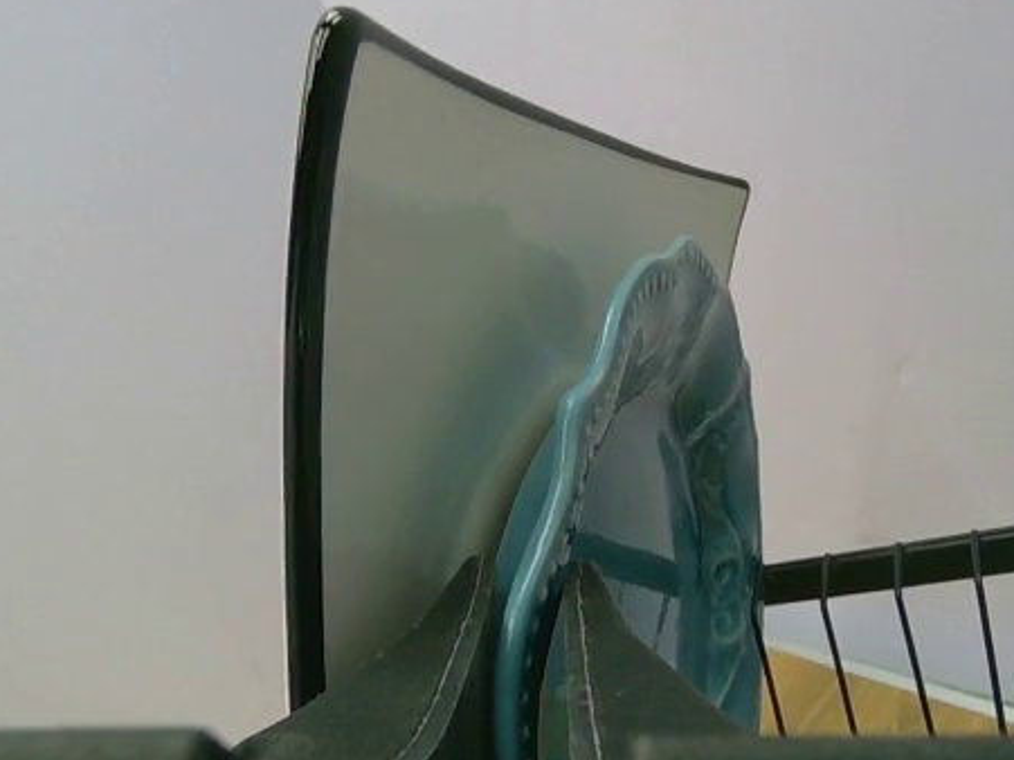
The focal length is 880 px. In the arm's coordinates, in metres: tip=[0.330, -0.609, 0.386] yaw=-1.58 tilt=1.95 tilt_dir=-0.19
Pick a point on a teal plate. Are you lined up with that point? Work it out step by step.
Teal plate: at (639, 489)
Going straight down, the gripper lands at: (534, 578)
Offset right in the image ≈ 0.016 m
Offset up in the image ≈ 0.050 m
Image right, in the arm's axes = (cos(yaw), sin(yaw)) = (cos(-1.58), sin(-1.58)) = (-0.009, -1.000)
Image up, in the arm's axes = (-sin(yaw), cos(yaw)) = (1.000, -0.009)
Move = offset right × image right + offset up × image up = 0.016 × (-0.009, -1.000) + 0.050 × (1.000, -0.009) = (0.050, -0.016) m
New position = tip + move = (0.330, -0.609) + (0.050, -0.016) = (0.380, -0.625) m
Distance to move = √(0.050² + (-0.016)²) = 0.052 m
Lined up (within 0.02 m)? 0.052 ≥ 0.02, so no
